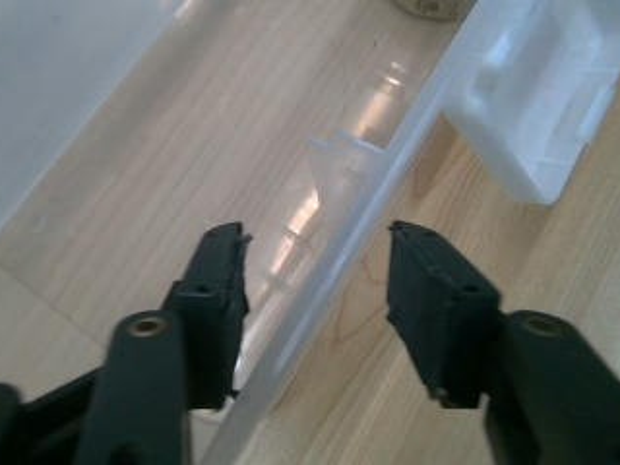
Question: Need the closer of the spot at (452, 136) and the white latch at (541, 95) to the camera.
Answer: The white latch at (541, 95)

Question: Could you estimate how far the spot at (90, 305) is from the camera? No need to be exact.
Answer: About 19 centimetres

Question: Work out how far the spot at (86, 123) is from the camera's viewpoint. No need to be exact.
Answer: About 21 centimetres

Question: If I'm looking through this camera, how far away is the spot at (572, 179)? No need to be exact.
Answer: About 18 centimetres

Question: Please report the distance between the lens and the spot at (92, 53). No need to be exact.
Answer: About 23 centimetres

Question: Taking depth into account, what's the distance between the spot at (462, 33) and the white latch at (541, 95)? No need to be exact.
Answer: About 4 centimetres

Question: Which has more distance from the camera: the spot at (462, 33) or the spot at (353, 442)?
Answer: The spot at (353, 442)

